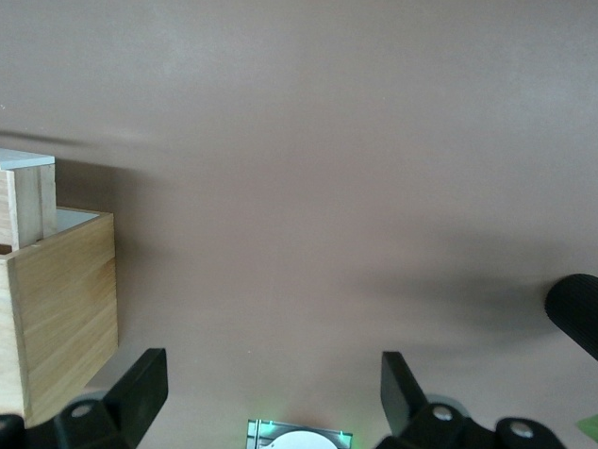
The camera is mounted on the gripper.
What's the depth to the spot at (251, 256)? 58.7 cm.
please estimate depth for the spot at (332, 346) 62.2 cm.
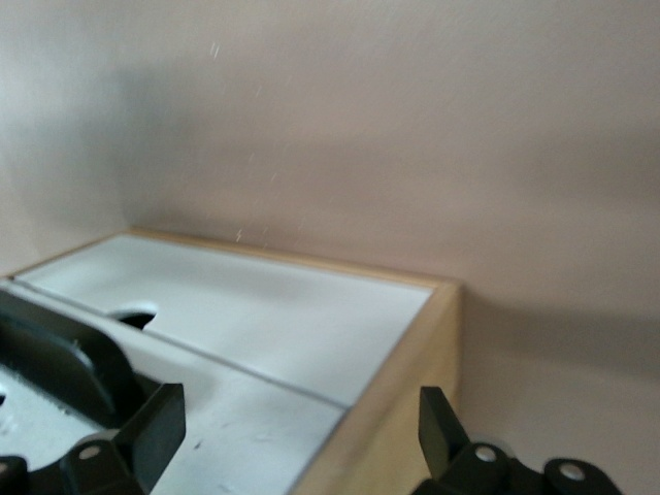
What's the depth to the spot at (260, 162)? 27.8 cm.
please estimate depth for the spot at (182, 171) 32.7 cm.
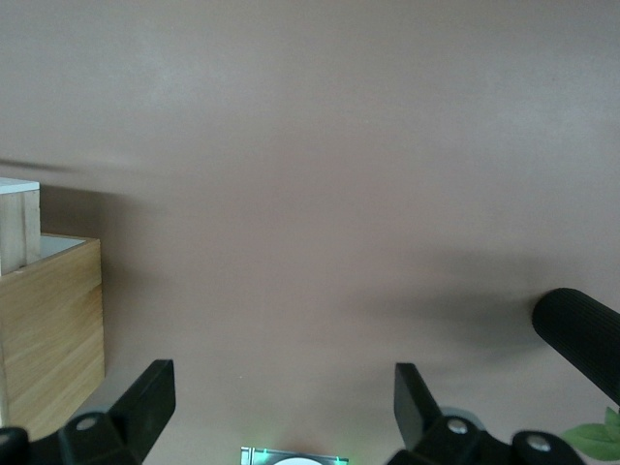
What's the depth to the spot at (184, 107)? 54.0 cm.
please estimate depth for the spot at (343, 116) 53.8 cm.
